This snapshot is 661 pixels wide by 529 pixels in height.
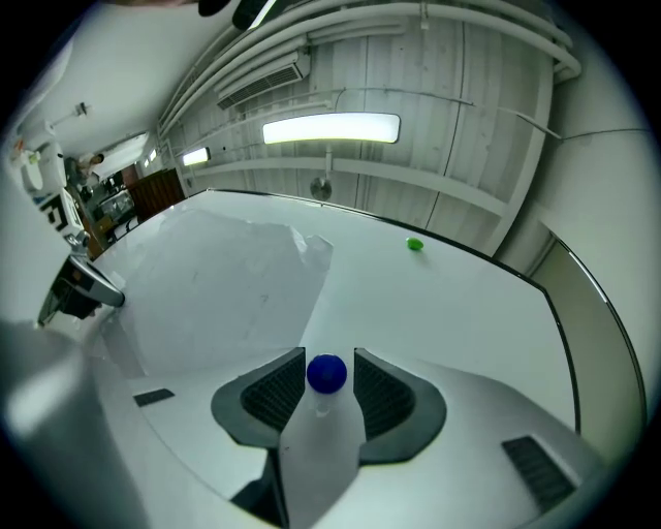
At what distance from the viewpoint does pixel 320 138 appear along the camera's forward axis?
103.8 centimetres

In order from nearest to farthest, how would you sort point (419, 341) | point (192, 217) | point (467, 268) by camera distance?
point (419, 341), point (467, 268), point (192, 217)

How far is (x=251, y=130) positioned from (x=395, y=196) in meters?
1.944

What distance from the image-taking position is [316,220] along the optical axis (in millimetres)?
321

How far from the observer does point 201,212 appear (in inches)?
14.35

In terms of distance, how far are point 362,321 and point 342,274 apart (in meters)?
0.071

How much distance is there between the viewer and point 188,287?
169 millimetres

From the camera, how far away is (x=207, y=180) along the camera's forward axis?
7.754 feet

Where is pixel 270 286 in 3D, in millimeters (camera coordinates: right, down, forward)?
(-64, 23, 159)

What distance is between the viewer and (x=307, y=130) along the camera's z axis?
1031mm

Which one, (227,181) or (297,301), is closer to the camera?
(297,301)

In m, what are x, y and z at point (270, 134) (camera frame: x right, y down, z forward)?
(-0.565, -1.228, 1.159)

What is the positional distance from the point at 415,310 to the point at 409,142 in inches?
58.34

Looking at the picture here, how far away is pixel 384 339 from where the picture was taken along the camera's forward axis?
0.142m

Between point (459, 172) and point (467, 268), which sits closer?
point (467, 268)

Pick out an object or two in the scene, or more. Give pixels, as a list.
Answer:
- round blue magnet [326, 374]

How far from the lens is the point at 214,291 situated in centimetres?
15.1

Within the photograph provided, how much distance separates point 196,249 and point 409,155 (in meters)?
1.548
